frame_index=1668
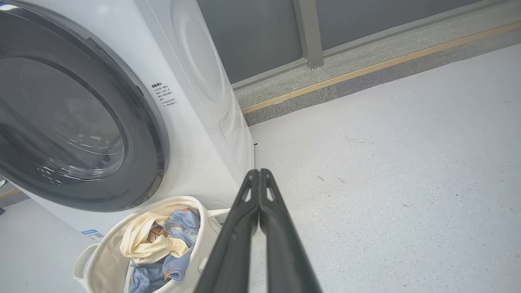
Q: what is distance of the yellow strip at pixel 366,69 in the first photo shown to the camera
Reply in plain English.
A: Looks like 100.6 centimeters.
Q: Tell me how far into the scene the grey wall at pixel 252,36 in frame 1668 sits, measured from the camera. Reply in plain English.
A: Somewhere near 114.2 centimeters.
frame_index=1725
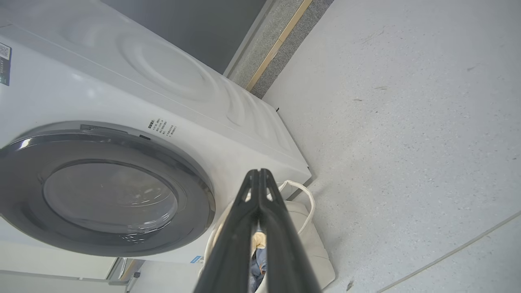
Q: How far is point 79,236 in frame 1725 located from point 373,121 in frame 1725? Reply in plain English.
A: My estimate is 88.2 centimeters.
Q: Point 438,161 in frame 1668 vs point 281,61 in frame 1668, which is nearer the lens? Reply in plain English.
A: Point 438,161 in frame 1668 sits closer.
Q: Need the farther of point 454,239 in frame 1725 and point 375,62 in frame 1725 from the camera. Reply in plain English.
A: Point 375,62 in frame 1725 is farther.
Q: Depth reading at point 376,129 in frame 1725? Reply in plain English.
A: Estimated at 52.6 centimeters.
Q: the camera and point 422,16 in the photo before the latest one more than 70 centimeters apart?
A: yes
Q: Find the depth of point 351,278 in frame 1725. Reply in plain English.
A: Close to 43.5 centimeters.
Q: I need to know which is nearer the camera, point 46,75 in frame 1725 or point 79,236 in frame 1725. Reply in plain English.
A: I'd say point 46,75 in frame 1725.
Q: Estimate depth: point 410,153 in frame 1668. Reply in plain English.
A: Close to 65.0 centimeters.
